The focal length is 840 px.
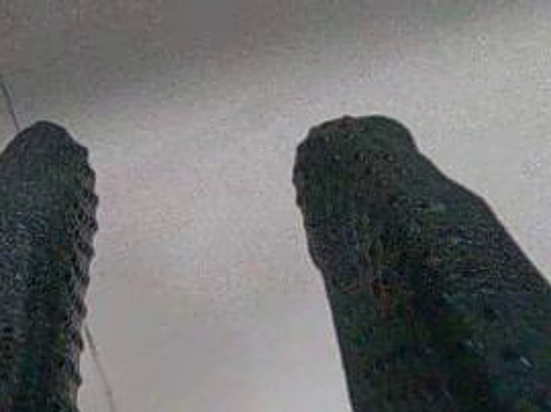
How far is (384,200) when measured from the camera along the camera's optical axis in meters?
0.079

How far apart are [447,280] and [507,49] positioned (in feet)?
2.437

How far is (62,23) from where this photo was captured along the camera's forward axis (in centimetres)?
85.7

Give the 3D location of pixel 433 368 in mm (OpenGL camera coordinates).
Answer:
(12, -12, -69)

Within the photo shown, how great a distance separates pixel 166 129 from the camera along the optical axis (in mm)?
805

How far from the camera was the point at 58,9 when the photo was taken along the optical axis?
0.863 m

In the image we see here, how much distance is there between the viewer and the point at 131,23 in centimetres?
84.2

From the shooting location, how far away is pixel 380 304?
0.078 metres

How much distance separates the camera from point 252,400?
707 millimetres

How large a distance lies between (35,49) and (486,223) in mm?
839

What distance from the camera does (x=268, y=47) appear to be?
814 millimetres

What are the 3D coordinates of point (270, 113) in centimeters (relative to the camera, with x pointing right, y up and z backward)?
(-0.6, 8.8, -79.2)

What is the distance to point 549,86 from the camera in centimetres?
75.1

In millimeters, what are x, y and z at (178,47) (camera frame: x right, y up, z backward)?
(-98, 159, -827)

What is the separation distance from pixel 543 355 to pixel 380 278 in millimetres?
16
